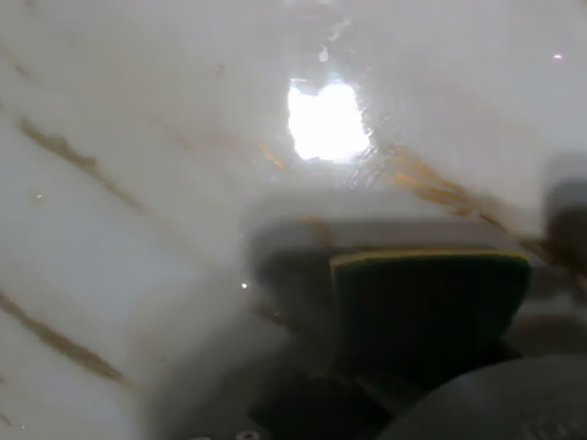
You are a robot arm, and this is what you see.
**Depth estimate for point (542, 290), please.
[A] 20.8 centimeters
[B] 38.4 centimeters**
A

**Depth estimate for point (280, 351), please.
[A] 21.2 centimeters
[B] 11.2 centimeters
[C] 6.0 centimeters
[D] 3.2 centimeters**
A

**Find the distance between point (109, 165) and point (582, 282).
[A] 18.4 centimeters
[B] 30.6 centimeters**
A

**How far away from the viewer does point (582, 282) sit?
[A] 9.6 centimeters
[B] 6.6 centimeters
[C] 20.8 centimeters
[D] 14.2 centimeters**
C

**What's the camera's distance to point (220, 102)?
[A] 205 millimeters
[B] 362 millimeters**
A

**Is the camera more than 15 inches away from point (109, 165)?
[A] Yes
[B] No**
B

